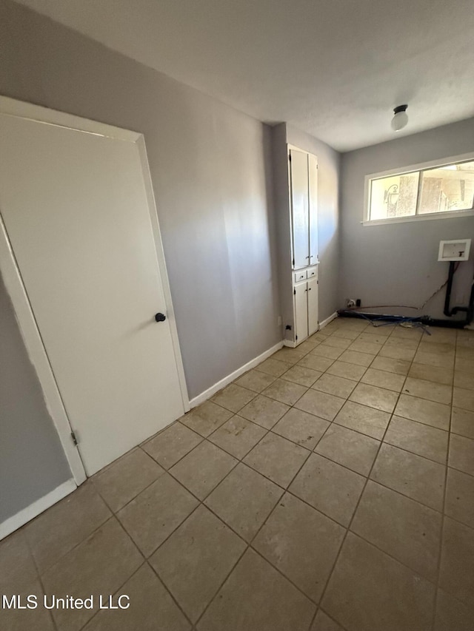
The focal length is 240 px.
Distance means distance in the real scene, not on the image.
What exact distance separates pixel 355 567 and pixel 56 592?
1.30 metres

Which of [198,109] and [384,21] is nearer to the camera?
[384,21]

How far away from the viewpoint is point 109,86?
146 centimetres

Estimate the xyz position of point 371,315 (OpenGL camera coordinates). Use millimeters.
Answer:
(2237, 0, -4062)

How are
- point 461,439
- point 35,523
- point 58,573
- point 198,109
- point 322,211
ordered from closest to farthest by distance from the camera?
point 58,573 → point 35,523 → point 461,439 → point 198,109 → point 322,211

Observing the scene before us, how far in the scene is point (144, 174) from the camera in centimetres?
166

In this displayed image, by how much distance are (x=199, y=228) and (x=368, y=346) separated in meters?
2.49

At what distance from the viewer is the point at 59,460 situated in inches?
58.0

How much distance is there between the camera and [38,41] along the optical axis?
1208 millimetres

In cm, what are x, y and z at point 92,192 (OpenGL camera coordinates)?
(-86, 73, -145)

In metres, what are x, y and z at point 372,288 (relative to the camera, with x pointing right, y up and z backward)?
(2.22, 0.44, -3.98)

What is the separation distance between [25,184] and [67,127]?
404mm

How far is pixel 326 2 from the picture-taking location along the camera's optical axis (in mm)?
1273

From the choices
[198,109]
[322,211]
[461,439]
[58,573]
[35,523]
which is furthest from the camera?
[322,211]

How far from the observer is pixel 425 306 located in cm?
360

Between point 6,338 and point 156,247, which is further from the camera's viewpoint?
point 156,247

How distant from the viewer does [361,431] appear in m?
1.76

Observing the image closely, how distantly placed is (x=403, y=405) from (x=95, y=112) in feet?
9.71

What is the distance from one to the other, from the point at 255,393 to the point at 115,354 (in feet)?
4.30

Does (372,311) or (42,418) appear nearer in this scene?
(42,418)

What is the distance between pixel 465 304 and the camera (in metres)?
3.29

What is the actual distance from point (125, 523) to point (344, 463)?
1.31 m

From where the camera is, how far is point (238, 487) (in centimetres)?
145
